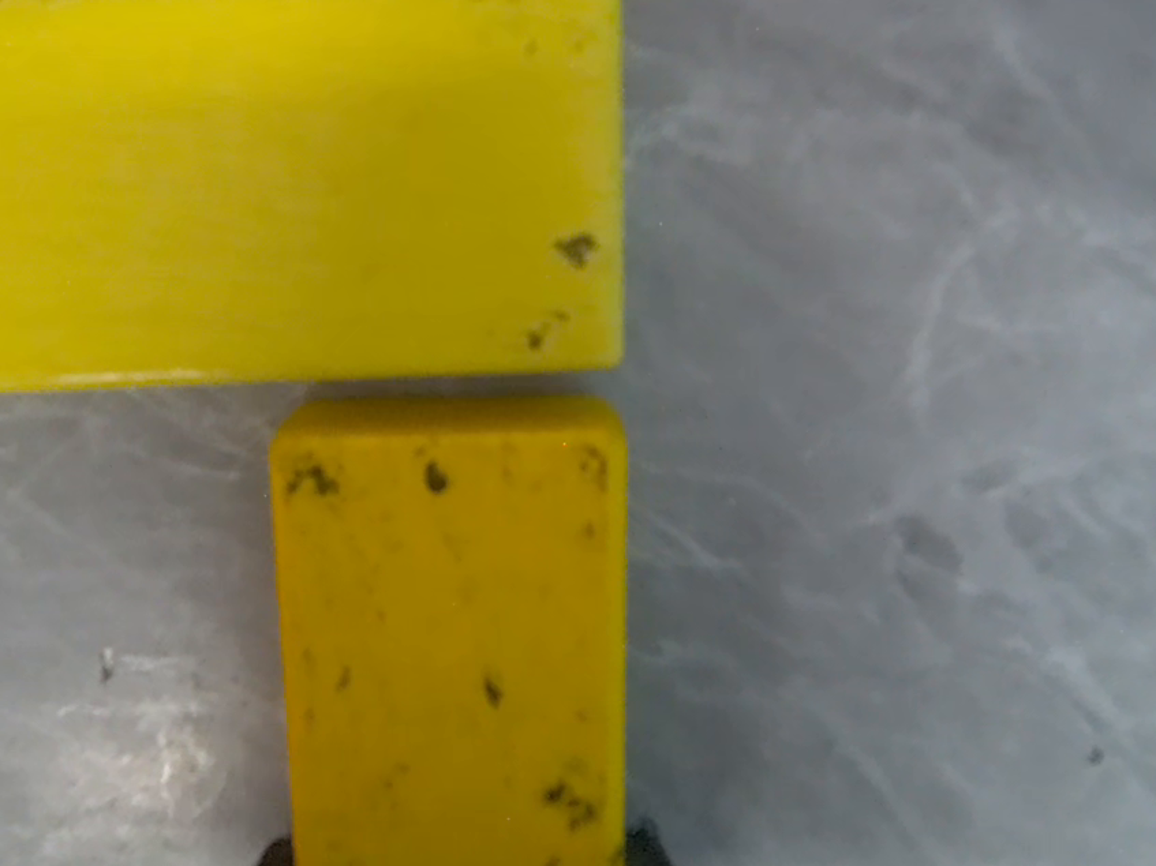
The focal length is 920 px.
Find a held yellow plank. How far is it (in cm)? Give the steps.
Location: (446, 644)
Edges: (291, 799), (624, 799)
Size in the image = 624 − 291 = 333 px
Actual size ≈ 2.9 cm
Depth = focal length × actual size / size in the image = 920 × 2.9 / 333 = 8.0 cm
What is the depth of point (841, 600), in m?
0.096
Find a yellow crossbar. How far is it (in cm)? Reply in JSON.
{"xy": [38, 190], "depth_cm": 7.4}
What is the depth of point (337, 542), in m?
0.079
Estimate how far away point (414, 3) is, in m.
0.072
